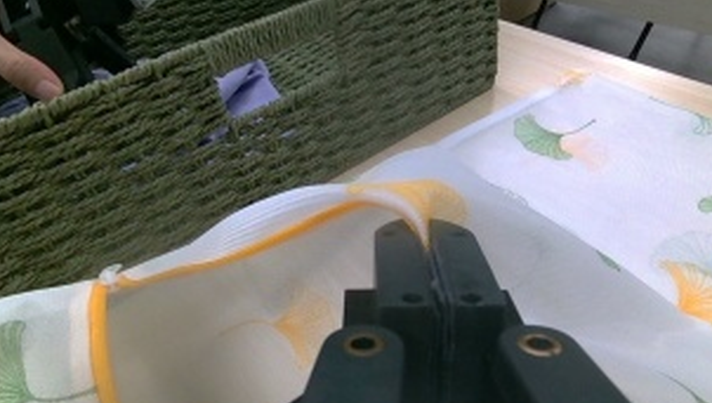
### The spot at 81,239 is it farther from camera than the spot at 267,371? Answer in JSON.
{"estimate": true}

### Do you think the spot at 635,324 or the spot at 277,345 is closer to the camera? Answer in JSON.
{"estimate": "spot at 277,345"}

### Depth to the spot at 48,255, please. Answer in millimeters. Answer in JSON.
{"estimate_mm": 271}

